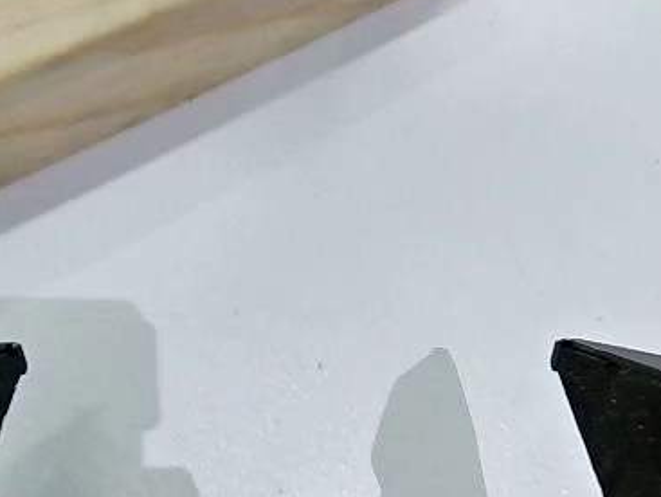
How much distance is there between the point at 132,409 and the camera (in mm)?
118

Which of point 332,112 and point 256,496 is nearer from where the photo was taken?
point 256,496

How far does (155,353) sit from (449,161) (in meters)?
0.100

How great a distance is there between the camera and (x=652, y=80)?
0.652ft

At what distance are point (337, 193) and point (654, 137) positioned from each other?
10.3 centimetres

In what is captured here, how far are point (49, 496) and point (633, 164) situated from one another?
0.184 metres

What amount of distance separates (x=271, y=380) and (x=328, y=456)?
0.022m

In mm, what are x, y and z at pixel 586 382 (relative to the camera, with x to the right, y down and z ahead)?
(43, 23, 95)

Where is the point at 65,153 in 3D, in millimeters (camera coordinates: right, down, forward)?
(-70, -25, 144)

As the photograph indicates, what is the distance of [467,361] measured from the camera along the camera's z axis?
5.47 inches

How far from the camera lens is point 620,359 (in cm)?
8.9

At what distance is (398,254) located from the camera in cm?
15.0

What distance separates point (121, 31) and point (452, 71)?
0.102 m

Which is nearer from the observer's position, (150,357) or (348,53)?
(150,357)

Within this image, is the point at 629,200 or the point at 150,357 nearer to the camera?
the point at 150,357

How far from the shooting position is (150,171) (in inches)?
5.83

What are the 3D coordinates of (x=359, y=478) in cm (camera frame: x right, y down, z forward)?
(0.7, 5.2, 12.0)

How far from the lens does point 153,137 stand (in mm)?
153

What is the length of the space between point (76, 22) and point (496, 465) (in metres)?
0.139

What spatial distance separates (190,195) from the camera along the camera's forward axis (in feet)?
0.483

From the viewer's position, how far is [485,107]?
180 mm
